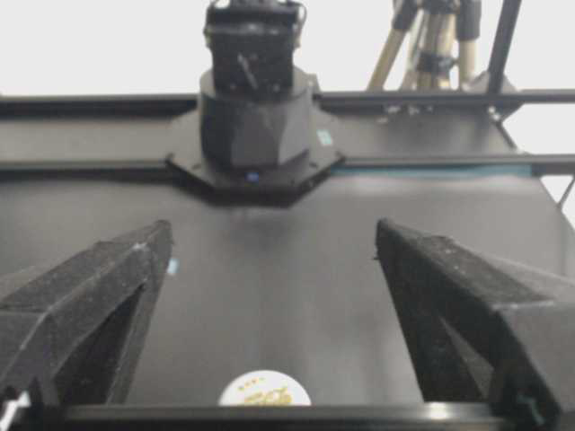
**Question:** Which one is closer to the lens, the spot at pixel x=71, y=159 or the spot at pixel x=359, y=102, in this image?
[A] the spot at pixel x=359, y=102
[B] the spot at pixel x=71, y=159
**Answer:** B

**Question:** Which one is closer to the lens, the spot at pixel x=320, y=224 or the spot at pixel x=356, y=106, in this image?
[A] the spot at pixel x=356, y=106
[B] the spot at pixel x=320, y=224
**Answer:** B

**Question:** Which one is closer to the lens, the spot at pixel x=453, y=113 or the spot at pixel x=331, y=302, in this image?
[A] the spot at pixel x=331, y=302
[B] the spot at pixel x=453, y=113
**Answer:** A

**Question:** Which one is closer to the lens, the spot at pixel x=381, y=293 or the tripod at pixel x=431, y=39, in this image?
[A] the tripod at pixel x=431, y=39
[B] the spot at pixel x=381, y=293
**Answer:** B

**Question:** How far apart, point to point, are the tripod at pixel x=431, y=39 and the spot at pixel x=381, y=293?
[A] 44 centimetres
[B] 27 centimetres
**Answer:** A

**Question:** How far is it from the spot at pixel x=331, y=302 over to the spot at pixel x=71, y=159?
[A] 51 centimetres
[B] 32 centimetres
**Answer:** B

